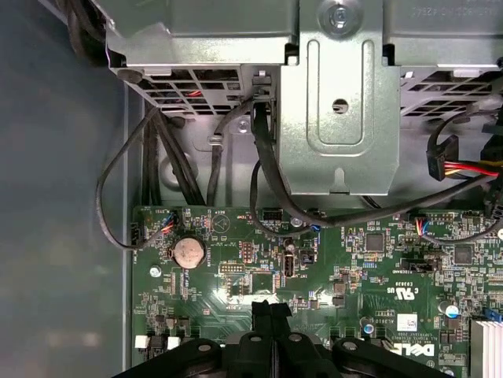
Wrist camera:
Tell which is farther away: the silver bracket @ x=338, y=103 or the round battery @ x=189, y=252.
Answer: round battery
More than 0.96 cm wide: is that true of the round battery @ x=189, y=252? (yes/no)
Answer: yes
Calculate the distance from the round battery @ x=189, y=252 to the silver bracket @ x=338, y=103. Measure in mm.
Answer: 131
